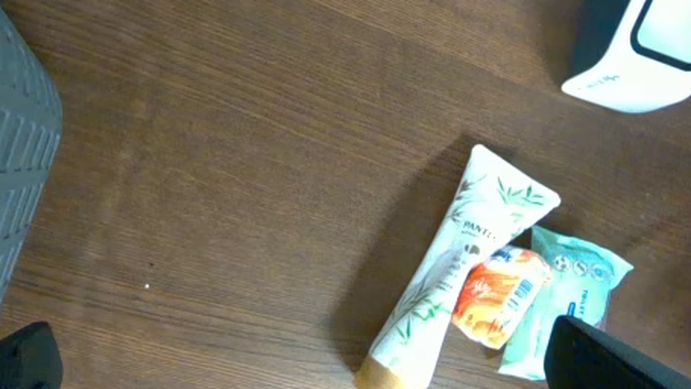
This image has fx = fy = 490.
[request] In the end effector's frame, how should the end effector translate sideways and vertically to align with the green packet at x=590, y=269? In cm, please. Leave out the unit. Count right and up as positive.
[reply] [22, -16]
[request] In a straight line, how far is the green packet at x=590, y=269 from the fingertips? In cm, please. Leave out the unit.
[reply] 36
